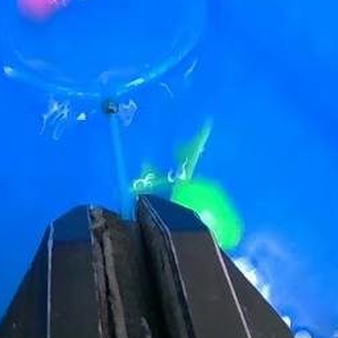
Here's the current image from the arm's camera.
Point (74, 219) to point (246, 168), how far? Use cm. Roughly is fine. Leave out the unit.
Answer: 10
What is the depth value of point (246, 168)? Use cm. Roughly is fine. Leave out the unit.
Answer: 17
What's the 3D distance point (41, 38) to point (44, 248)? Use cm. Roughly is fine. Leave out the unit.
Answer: 13
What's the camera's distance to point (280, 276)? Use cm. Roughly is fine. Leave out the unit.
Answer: 16
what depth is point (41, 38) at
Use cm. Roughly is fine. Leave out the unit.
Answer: 18
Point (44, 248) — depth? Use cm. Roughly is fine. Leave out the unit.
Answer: 7
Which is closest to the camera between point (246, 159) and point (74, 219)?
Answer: point (74, 219)
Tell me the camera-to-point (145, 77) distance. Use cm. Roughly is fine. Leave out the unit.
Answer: 18
